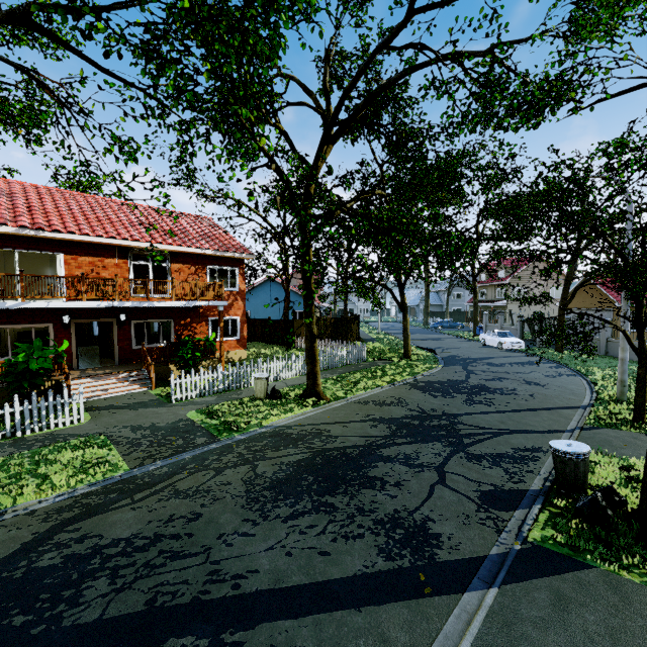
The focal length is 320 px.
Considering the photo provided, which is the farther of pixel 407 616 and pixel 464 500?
pixel 464 500

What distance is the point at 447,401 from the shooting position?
12.5 metres

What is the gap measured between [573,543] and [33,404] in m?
13.2

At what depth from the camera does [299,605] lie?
4.14 m

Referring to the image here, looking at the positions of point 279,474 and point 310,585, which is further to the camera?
point 279,474

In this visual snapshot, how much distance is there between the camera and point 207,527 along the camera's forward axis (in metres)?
5.59

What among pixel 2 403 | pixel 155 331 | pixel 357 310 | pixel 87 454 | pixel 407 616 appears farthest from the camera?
pixel 357 310

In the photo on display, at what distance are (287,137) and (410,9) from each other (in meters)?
4.94

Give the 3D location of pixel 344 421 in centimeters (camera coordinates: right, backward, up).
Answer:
(68, -1061, -320)

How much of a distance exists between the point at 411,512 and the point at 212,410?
7.75 meters

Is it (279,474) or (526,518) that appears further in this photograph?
(279,474)

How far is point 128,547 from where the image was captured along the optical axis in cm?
515

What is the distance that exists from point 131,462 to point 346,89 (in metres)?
11.9

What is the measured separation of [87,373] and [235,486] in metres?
10.7

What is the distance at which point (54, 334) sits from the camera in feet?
45.8

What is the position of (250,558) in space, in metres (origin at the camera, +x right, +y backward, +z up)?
(-1.11, -4.89, -3.56)

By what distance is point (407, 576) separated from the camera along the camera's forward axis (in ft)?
14.9

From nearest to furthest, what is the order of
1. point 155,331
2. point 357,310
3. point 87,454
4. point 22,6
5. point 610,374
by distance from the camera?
point 22,6, point 87,454, point 610,374, point 155,331, point 357,310

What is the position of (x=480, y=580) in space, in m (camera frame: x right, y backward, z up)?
(2.19, -4.50, -3.58)

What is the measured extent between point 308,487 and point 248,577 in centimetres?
233

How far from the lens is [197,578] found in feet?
14.9

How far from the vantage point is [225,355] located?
19703 mm

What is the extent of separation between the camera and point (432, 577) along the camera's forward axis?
4.54 metres
